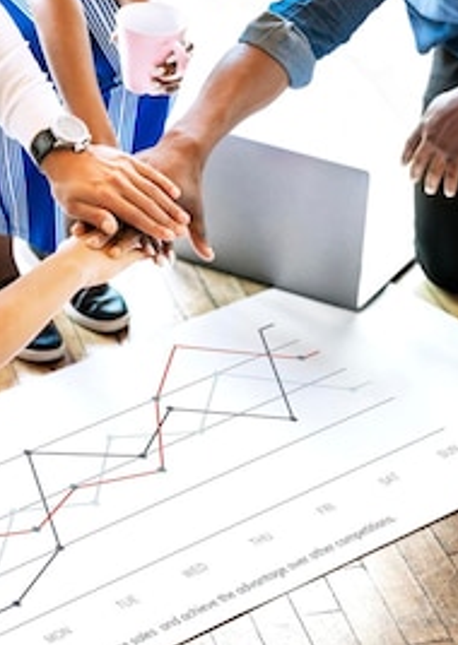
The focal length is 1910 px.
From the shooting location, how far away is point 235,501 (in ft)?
8.34

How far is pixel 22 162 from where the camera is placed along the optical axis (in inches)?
109

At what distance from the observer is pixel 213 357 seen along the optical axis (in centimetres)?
283

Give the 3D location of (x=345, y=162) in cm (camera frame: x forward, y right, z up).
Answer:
(284, 17, 24)

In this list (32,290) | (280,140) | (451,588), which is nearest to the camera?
(32,290)

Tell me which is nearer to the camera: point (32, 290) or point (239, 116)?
point (32, 290)

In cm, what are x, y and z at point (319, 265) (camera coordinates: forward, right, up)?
(294, 14, 9)

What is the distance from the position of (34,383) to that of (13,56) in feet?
1.86

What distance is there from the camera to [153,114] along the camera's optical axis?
289 cm

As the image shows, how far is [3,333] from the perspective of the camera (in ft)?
6.45

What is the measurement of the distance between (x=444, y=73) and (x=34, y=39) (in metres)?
0.67

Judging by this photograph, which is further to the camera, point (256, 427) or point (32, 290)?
point (256, 427)

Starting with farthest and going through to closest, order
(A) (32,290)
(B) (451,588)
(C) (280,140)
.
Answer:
(C) (280,140) > (B) (451,588) > (A) (32,290)

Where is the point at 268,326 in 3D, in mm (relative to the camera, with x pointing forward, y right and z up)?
(2906, 60, -5)

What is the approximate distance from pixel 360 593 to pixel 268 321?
1.98ft

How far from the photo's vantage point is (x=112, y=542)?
8.07 feet

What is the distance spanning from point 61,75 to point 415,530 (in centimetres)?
77

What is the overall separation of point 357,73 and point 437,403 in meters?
1.12

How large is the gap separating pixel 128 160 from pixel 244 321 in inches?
23.1

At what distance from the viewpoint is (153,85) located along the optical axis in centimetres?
262

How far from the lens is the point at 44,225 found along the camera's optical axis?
2.87 m

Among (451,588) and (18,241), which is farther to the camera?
(18,241)

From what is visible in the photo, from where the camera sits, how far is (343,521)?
2.53 metres
